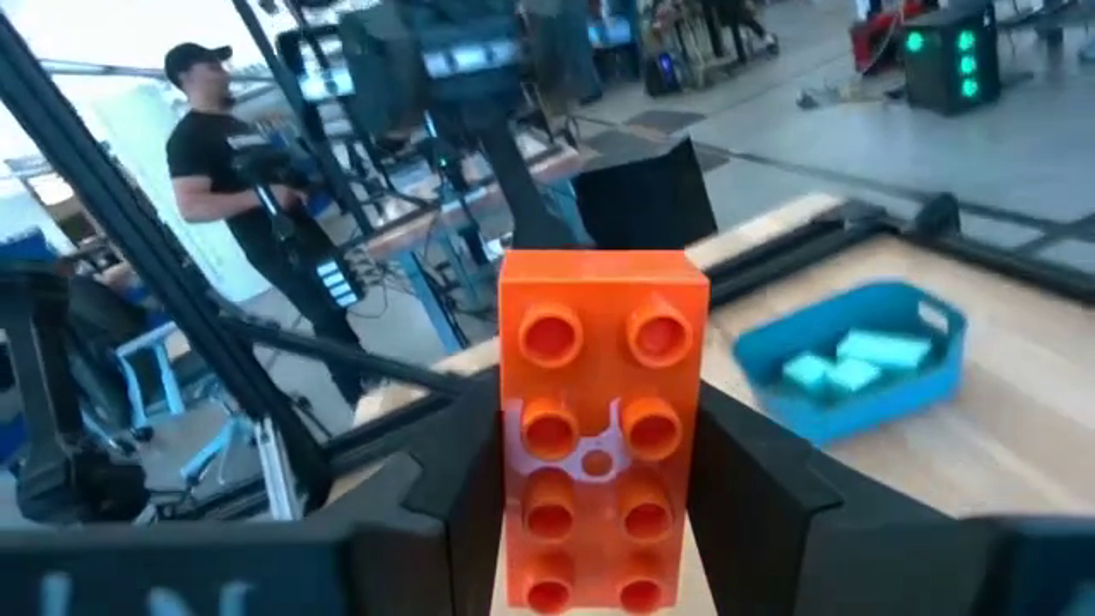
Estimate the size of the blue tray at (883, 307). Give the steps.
Real span ≈ 15.4 cm
Edges: (756, 400), (965, 318)
Span in the image = sqrt((965 - 756)^2 + (400 - 318)^2) = 225 px
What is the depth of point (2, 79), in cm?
46.5
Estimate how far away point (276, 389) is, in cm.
61.8
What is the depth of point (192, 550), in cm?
3.3
